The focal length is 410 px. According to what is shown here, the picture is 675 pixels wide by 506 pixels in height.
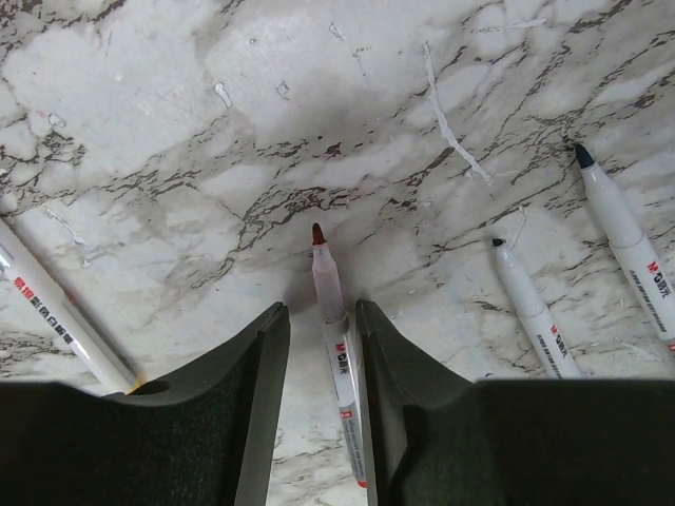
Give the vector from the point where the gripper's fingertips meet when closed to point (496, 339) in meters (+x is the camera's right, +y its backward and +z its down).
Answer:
(0.066, -0.006, 0.012)

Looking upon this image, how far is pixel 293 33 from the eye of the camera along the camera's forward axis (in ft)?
0.351

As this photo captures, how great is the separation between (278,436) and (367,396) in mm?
105

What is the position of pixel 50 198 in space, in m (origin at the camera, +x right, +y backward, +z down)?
(-0.096, -0.135, -0.020)

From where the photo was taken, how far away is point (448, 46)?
10.7 cm

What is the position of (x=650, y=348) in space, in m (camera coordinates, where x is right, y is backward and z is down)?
(0.116, -0.154, 0.034)

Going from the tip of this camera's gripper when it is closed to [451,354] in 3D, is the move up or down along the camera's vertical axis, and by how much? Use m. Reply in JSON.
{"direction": "down", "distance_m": 0.019}

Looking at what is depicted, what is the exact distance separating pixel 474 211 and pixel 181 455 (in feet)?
0.349

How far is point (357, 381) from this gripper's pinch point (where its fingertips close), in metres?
0.037

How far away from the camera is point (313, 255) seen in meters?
0.139

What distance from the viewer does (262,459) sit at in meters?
0.098

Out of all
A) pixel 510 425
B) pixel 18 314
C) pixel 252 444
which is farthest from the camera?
pixel 18 314

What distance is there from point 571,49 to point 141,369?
0.615ft

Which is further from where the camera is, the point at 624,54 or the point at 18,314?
the point at 18,314

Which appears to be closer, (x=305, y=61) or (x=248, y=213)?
(x=305, y=61)

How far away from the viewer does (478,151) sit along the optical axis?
0.394 ft

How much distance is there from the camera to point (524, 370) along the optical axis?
163 millimetres

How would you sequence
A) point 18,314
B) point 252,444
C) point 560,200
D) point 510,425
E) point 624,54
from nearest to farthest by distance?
point 510,425
point 252,444
point 624,54
point 560,200
point 18,314

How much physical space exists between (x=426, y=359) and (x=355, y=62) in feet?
0.257

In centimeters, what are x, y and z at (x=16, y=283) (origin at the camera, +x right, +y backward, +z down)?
(-11.1, -13.9, 0.8)

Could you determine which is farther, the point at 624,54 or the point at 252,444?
the point at 624,54

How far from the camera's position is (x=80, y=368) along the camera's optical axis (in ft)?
0.573

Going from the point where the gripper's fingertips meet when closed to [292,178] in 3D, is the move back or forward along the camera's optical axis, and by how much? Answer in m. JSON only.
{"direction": "back", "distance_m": 0.022}

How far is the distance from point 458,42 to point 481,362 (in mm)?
114

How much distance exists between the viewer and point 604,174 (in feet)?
0.380

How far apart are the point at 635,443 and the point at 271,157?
11.2 centimetres

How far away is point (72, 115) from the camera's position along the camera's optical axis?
121mm
